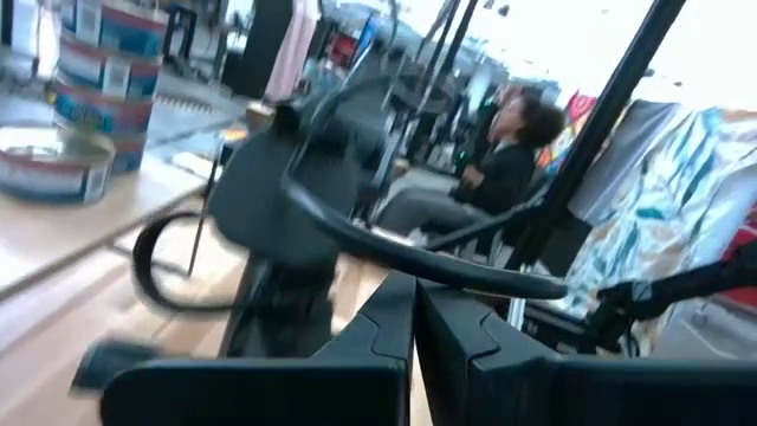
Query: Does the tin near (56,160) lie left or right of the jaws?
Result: Left.
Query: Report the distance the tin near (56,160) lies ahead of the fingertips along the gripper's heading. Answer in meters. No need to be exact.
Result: 0.21 m.
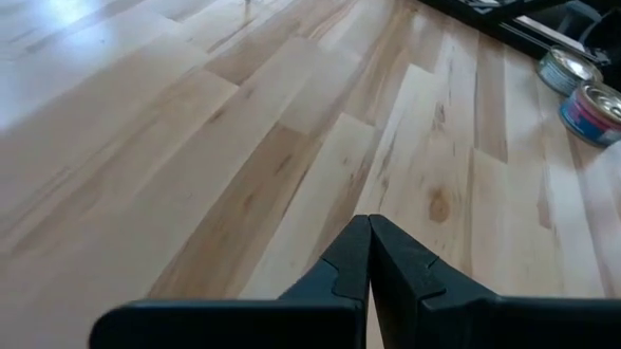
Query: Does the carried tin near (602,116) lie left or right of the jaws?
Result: Right.
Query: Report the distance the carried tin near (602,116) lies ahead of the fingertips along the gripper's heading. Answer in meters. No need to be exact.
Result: 0.31 m.
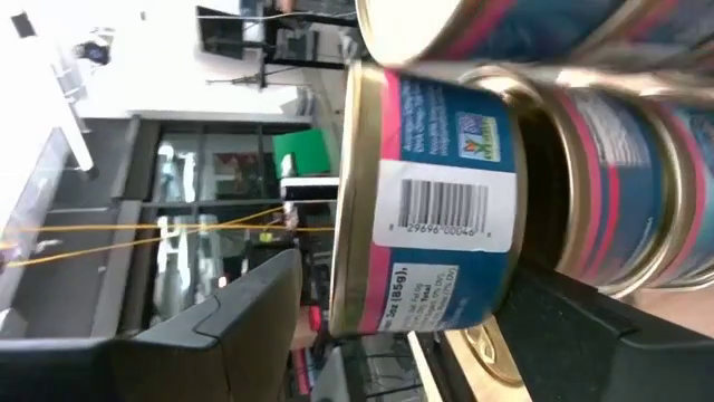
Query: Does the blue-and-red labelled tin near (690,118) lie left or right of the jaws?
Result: Right.
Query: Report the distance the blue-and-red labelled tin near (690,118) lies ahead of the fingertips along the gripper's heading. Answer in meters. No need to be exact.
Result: 0.02 m.
